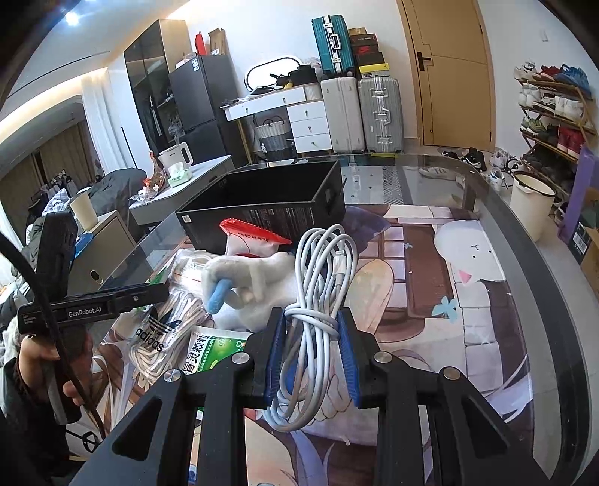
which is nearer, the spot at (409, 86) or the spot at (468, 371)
spot at (468, 371)
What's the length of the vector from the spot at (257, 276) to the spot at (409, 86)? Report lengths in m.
2.502
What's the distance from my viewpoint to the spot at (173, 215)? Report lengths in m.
0.473
